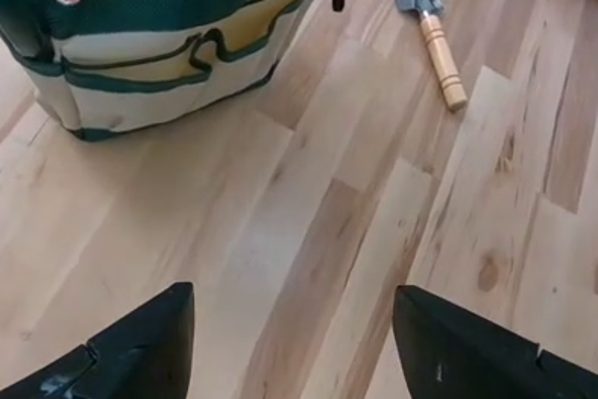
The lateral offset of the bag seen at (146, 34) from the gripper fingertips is 6.5 centimeters to the left.
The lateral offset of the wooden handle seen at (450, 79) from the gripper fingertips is 16.9 centimeters to the right.
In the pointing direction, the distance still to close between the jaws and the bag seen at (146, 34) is 17.4 centimeters.
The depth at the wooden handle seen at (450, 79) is 44.6 centimeters.
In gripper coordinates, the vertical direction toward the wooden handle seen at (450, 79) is up.
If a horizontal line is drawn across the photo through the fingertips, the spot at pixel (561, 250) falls above it.
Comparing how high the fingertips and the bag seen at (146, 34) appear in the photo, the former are lower.
